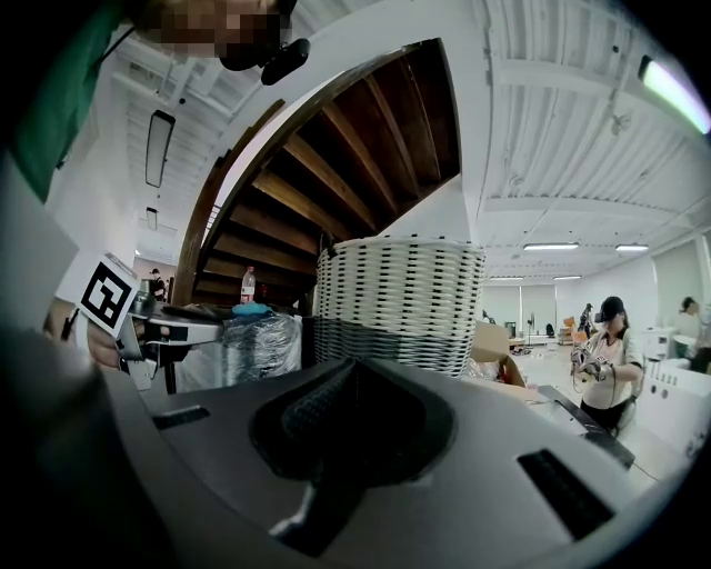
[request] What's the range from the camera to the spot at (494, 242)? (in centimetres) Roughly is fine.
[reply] 266
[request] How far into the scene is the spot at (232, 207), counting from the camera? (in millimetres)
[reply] 847
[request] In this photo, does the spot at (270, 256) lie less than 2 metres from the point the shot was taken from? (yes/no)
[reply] yes
